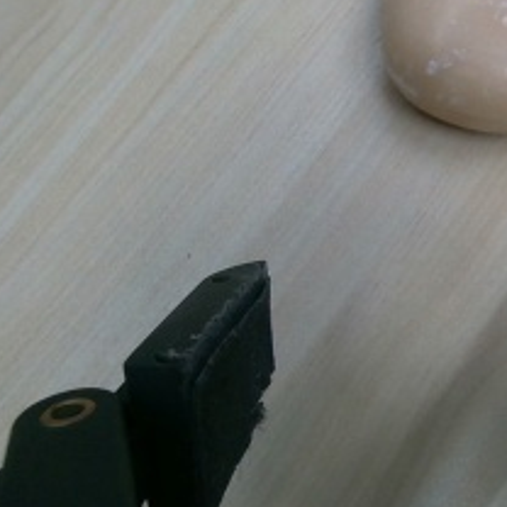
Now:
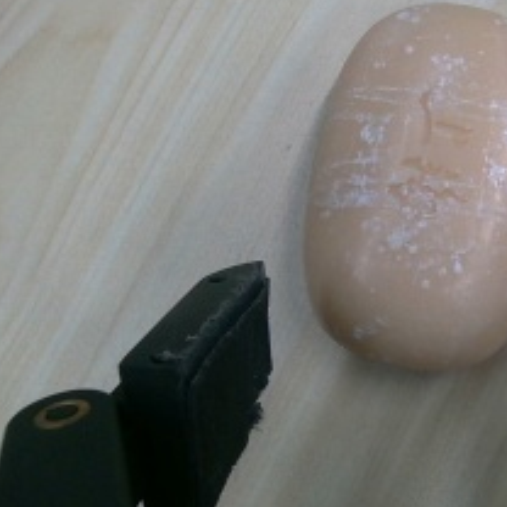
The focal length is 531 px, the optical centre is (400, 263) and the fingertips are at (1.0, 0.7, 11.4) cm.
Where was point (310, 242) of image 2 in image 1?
out of view
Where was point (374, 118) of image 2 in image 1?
out of view
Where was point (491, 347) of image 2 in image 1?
out of view
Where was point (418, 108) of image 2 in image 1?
out of view
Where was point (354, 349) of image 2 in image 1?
[423, 91]
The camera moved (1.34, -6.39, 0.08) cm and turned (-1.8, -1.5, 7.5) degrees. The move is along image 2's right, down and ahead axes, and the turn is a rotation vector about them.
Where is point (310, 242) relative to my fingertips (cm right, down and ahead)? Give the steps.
Same point in image 1: out of view, so can't triangulate
Depth ≈ 12.2 cm
Right of the camera = (x − centre x) × depth ÷ focal length = (310 − 400) × 12.2 ÷ 531 = -2.1 cm
Down from the camera = (y − centre y) × depth ÷ focal length = (242 − 263) × 12.2 ÷ 531 = -0.5 cm
From the fingertips = (right, down, depth) − fingertips = (-2.1, -0.5, 12.2) − (1.0, 0.7, 11.4) = (-3.1, -1.2, 0.8) cm
Would the fingertips close on that exact spot? maybe
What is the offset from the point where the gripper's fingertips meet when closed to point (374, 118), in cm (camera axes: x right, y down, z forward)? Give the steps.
Same point in image 1: out of view, so can't triangulate
Depth ≈ 12.1 cm
Right of the camera = (x − centre x) × depth ÷ focal length = (374 − 400) × 12.1 ÷ 531 = -0.6 cm
Down from the camera = (y − centre y) × depth ÷ focal length = (118 − 263) × 12.1 ÷ 531 = -3.3 cm
From the fingertips = (right, down, depth) − fingertips = (-0.6, -3.3, 12.1) − (1.0, 0.7, 11.4) = (-1.6, -4.0, 0.7) cm
Would the fingertips close on that exact spot? no
